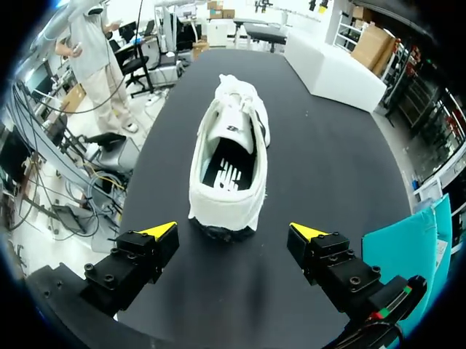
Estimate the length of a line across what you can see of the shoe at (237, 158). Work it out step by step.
Physical size ~ 7.9 cm
Edges: (193, 155), (267, 161)
Size in pixels = sqrt((267 - 193)**2 + (161 - 155)**2) = 74 px
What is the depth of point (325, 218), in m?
0.206
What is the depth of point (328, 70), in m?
0.297
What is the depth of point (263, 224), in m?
0.202
